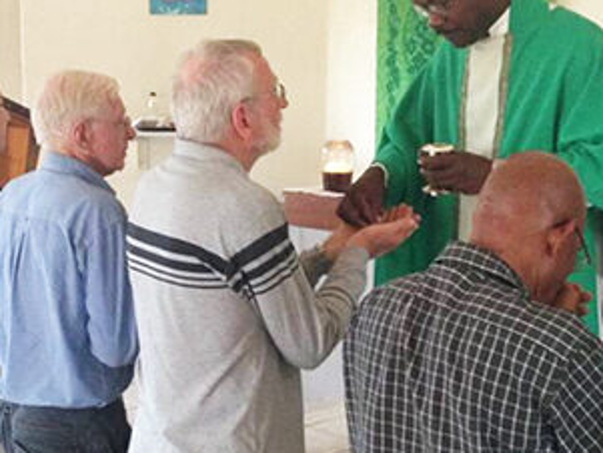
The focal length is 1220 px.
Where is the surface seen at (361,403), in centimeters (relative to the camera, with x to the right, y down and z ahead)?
(8, 25, 169)

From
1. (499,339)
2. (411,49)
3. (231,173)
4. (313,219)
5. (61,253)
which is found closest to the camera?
(499,339)

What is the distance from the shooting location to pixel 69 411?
2.45m

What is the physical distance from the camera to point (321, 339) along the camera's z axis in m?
2.02

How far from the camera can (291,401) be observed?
6.91 ft

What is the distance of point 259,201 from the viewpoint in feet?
6.50

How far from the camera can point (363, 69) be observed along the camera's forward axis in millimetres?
6785

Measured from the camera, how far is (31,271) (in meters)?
2.42

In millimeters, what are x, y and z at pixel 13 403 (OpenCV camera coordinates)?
(-591, 364, 2522)

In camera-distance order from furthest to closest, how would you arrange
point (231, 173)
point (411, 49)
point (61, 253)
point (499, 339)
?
point (411, 49) → point (61, 253) → point (231, 173) → point (499, 339)

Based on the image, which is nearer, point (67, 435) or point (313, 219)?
point (67, 435)

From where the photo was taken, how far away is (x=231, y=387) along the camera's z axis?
201cm

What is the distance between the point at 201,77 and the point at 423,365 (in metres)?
0.70

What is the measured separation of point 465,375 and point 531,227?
9.4 inches

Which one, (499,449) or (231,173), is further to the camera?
(231,173)

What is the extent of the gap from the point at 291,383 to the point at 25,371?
643 mm

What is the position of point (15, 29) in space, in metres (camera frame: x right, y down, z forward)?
(-1.93, -1.33, 8.24)

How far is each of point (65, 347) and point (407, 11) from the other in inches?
172

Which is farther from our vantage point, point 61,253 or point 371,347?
point 61,253

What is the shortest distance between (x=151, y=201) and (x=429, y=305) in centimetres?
61

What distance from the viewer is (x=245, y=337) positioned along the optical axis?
2.00 meters

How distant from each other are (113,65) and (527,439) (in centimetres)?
550

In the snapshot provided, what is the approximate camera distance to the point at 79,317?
2.41 meters
